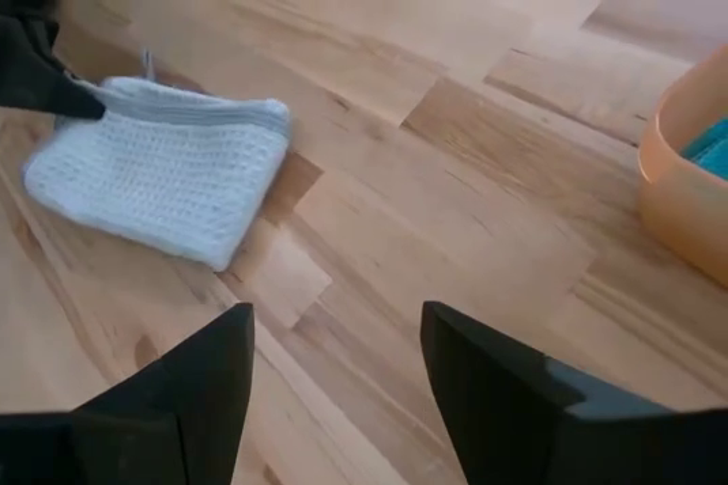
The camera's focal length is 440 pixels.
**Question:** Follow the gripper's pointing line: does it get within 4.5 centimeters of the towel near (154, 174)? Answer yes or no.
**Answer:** No.

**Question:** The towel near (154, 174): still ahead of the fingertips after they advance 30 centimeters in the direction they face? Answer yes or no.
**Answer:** No.

